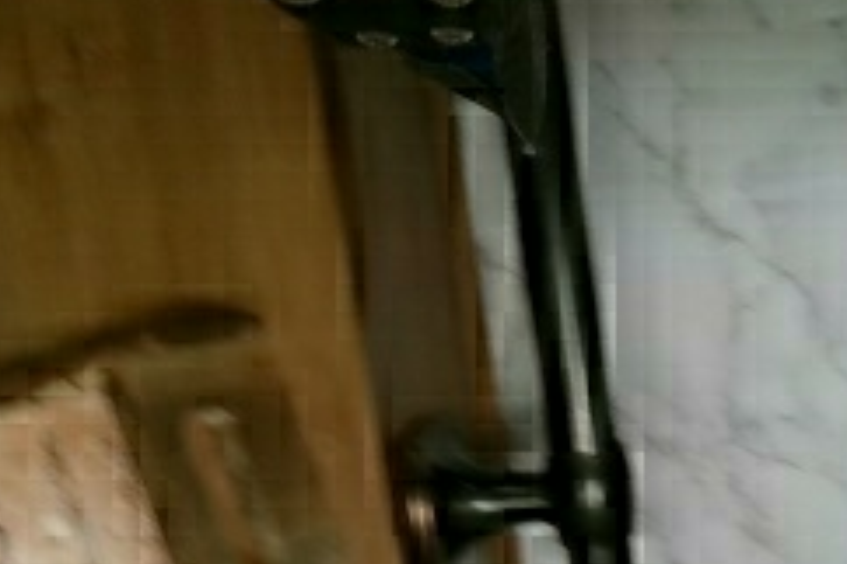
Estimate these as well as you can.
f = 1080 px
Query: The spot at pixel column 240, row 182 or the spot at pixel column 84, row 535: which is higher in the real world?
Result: the spot at pixel column 84, row 535
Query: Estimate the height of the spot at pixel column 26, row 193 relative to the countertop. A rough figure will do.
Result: 13 cm
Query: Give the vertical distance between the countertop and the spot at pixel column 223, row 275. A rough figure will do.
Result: 13 cm
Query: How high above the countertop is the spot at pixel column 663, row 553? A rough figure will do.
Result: 0 cm
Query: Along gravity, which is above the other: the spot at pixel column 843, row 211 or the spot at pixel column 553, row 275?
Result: the spot at pixel column 553, row 275
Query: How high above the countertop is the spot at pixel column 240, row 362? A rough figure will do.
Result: 15 cm
